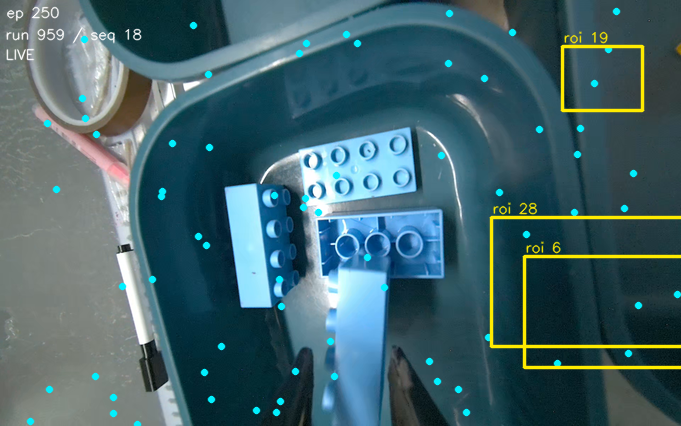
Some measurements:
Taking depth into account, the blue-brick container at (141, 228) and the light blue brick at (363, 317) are 102 mm apart.
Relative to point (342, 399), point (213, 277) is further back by 47 mm.
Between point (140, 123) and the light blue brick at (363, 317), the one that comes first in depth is the light blue brick at (363, 317).
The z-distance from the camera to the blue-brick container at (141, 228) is 105 mm.
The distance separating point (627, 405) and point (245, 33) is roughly 292 mm.
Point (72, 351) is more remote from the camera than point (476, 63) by 144 mm.
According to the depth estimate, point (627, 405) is 128 mm from the camera.
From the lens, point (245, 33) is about 147 mm away.
